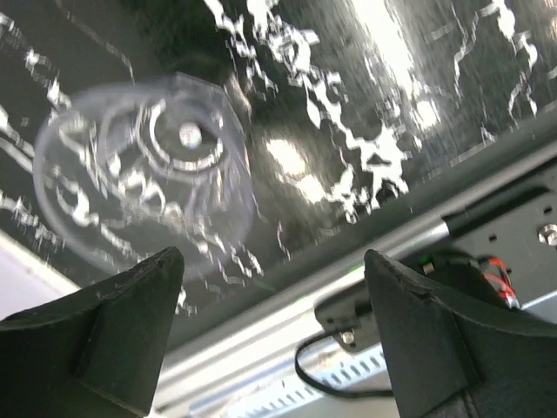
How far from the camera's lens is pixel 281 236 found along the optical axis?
0.829ft

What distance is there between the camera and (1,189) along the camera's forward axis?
0.736 feet

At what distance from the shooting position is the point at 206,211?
0.785 feet

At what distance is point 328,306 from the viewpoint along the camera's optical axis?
11.17 inches

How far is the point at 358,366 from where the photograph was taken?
0.331m

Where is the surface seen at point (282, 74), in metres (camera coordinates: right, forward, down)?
(0.002, 0.196, -0.080)

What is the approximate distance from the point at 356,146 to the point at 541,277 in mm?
203

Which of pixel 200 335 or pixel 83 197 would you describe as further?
pixel 200 335

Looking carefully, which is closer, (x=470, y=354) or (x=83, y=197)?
(x=470, y=354)

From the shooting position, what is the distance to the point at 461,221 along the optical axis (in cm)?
25.5

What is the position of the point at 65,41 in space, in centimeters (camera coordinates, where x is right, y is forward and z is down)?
(-11.6, 18.2, -9.3)

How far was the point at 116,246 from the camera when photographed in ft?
0.825

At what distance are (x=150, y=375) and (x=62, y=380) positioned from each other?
0.050 metres

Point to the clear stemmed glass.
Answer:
(148, 165)

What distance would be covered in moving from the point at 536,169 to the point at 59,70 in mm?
314

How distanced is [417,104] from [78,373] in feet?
0.696

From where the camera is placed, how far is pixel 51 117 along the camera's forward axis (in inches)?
7.96

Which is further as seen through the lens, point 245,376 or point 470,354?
point 245,376
